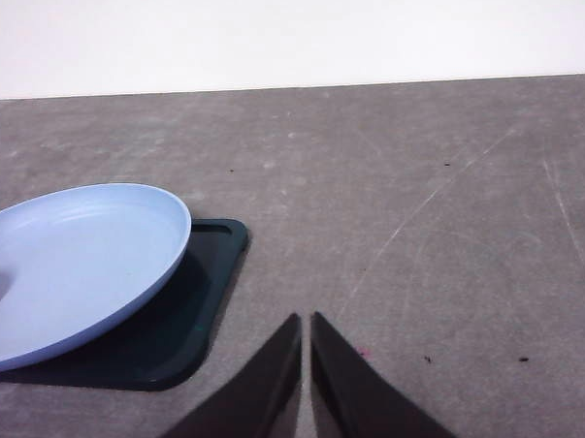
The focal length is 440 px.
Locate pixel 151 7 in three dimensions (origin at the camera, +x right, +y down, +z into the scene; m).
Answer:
(-0.204, -0.308, 0.649)

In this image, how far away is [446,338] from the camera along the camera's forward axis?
261 mm

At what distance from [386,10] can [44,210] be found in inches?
20.06

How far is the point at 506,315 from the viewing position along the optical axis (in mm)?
271

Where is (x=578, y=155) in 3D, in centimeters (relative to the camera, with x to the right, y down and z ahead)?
(28.9, -6.4, 43.8)

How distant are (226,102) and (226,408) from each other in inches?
24.79

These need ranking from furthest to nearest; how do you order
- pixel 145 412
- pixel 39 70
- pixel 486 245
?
pixel 39 70, pixel 486 245, pixel 145 412

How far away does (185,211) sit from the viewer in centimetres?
33.5

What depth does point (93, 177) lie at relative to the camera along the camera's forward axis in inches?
18.90

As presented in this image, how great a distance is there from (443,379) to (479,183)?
22.8 cm

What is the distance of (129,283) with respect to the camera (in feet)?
1.021

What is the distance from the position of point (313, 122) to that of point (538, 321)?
0.377 meters

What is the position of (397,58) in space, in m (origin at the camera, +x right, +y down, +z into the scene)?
(0.157, -0.241, 0.658)

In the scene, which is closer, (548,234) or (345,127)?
(548,234)

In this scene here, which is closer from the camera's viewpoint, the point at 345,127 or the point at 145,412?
the point at 145,412

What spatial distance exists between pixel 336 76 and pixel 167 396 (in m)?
0.558

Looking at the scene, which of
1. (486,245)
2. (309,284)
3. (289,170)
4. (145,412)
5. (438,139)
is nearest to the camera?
(145,412)

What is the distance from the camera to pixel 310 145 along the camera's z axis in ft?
1.673

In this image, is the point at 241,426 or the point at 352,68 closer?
the point at 241,426

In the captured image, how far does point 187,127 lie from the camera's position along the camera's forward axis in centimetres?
58.8

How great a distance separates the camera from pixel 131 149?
53.7 centimetres

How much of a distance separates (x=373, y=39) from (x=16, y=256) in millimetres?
534

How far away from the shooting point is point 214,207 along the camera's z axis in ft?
1.342
